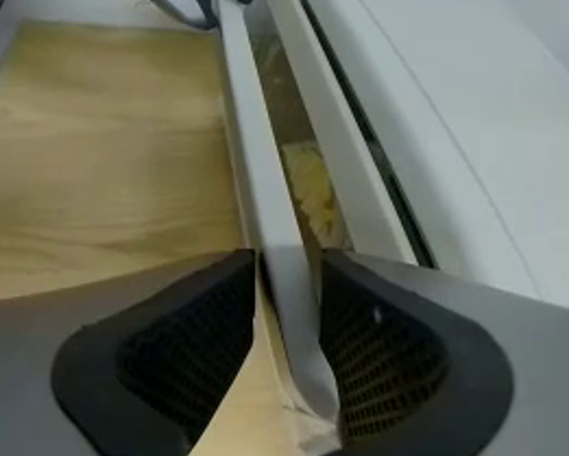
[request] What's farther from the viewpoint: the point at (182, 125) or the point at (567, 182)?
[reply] the point at (182, 125)
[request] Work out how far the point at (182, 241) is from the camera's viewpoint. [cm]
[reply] approx. 34.8 centimetres
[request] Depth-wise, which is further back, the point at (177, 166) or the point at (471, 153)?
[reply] the point at (177, 166)
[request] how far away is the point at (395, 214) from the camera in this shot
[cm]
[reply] approx. 13.0 centimetres
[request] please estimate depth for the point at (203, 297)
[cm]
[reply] approx. 8.9 centimetres
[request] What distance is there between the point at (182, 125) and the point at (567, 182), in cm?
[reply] approx. 39.2 centimetres
